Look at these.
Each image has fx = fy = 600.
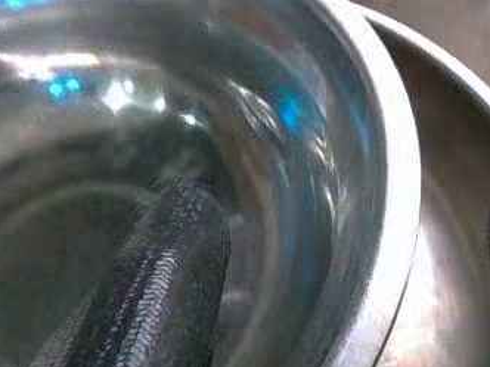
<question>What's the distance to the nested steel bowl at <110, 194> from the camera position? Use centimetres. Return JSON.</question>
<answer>{"value_cm": 16.1}</answer>
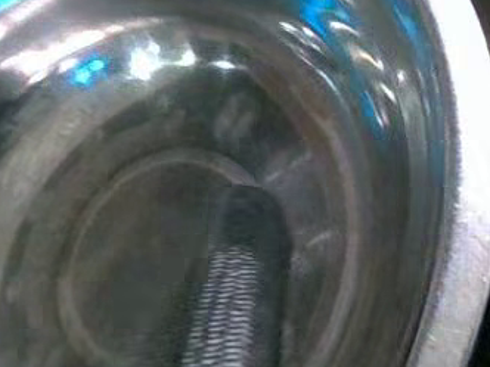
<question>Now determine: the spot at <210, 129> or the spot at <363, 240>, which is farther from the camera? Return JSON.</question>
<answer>{"value": "spot at <210, 129>"}</answer>
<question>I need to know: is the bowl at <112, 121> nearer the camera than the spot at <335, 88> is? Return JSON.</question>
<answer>{"value": false}</answer>
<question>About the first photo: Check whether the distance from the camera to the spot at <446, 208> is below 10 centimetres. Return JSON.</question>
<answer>{"value": false}</answer>
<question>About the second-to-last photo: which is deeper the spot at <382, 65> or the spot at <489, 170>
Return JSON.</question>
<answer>{"value": "spot at <489, 170>"}</answer>
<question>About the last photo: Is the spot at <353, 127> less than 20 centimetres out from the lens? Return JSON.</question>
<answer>{"value": true}</answer>
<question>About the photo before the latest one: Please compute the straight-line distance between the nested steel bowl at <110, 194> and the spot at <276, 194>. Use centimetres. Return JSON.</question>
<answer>{"value_cm": 4.7}</answer>
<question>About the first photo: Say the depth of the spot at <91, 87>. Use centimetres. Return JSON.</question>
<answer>{"value_cm": 16.3}</answer>
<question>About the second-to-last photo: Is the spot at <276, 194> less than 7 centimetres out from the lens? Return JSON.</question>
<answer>{"value": false}</answer>
